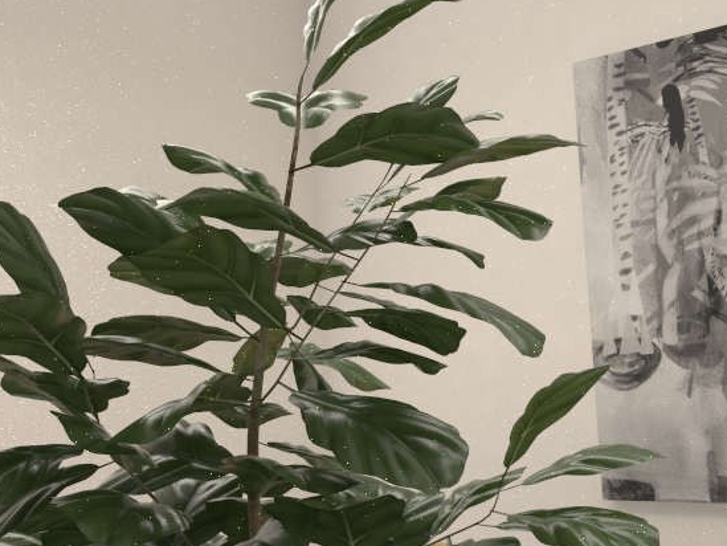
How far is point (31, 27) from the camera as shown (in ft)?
10.6

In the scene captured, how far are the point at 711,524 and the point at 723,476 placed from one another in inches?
6.0

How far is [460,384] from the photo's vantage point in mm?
3490

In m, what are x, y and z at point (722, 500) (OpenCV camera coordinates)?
(0.88, 0.56, 2.83)

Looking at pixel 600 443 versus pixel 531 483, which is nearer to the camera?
pixel 531 483

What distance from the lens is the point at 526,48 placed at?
3.35 m

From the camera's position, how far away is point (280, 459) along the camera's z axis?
3717 millimetres

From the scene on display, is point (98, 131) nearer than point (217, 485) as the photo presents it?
No

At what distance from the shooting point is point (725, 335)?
9.31ft

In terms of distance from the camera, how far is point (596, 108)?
3.12 metres

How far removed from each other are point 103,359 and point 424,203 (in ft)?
9.05

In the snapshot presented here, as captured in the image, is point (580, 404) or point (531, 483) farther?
point (580, 404)

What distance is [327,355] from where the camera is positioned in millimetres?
765

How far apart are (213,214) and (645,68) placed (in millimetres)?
2486

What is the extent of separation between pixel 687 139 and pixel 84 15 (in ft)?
5.59

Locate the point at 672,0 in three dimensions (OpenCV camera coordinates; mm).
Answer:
(809, -715, 3022)

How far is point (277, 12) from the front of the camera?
12.8 ft

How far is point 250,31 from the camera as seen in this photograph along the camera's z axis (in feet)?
12.5

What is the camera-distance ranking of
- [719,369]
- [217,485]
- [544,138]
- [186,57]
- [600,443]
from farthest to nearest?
[186,57], [600,443], [719,369], [217,485], [544,138]

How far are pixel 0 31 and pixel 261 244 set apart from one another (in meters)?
2.42

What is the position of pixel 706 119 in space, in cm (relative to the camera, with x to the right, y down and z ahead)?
(86, -39, 289)

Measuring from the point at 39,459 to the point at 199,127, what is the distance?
296 cm

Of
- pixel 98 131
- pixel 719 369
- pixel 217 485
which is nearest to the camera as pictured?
pixel 217 485
